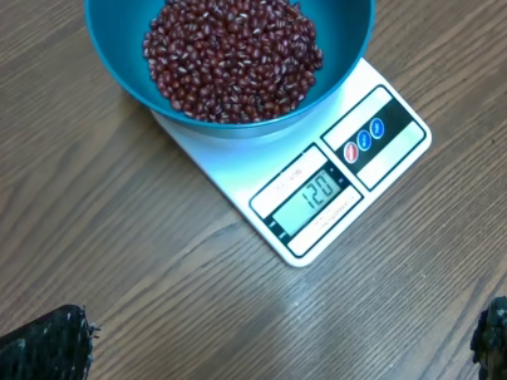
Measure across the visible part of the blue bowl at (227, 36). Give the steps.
Actual size ≈ 15.1 cm
Opposite edges: (94, 45), (367, 45)
Apparent size = 367 - 94 = 273 px
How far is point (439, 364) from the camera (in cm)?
29.1
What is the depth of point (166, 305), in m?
0.287
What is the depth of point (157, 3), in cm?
28.9
